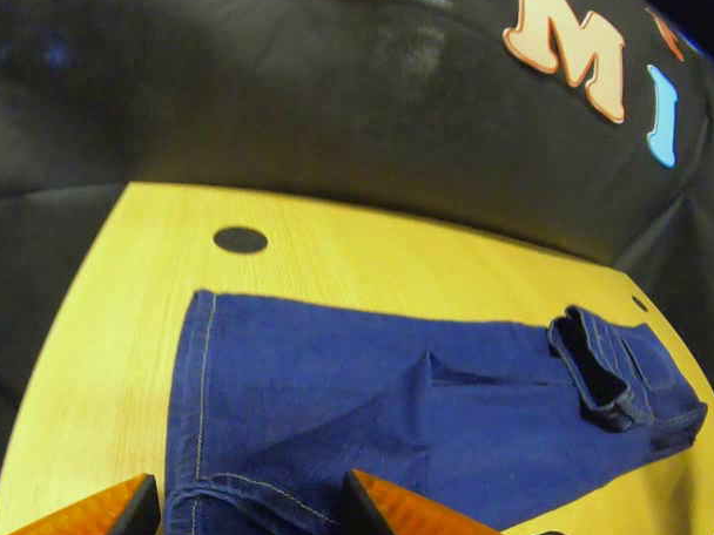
Out of the surface at [462, 75] and the surface at [94, 529], which one is the farther away?

the surface at [462, 75]

Range to the surface at [464, 487]?

approx. 14 centimetres

Let me know the depth of the surface at [453, 534].

approx. 8 centimetres

farther from camera: the surface at [335, 52] than the surface at [444, 488]?

yep

Find the depth of the surface at [363, 493].

approx. 11 centimetres

